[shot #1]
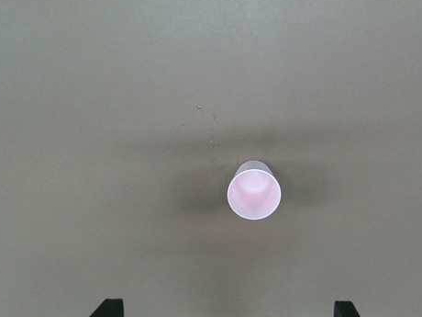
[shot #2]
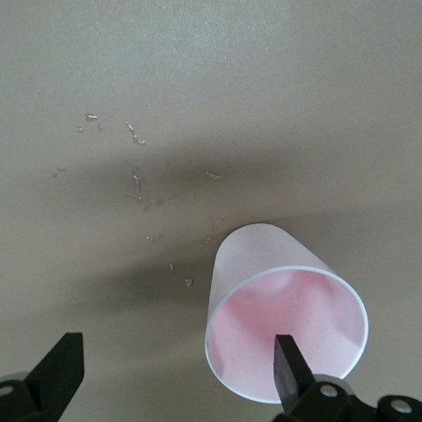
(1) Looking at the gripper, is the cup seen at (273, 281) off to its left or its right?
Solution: Right
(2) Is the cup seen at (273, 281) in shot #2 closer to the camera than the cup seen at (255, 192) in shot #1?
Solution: Yes
